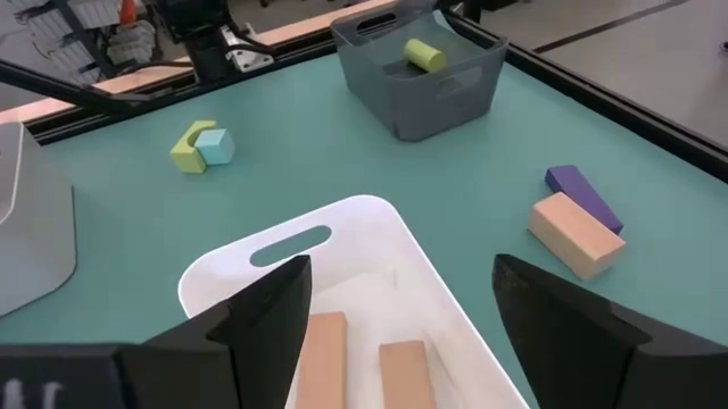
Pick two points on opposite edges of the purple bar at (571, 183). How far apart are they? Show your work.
Real size ≈ 6.2 cm
Edges: (548, 168), (612, 211)
Size in pixels = √((612 − 548)² + (211 − 168)²) = 77 px
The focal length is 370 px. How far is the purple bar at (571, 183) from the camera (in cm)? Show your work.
Depth = focal length × real size ÷ size in pixels = 370 × 6.2 ÷ 77 = 29.8 cm
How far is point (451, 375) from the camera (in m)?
0.226
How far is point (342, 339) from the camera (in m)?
0.244
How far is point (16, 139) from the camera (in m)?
0.380
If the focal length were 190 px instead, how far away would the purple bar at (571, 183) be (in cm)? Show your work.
Depth = focal length × real size ÷ size in pixels = 190 × 6.2 ÷ 77 = 15.3 cm
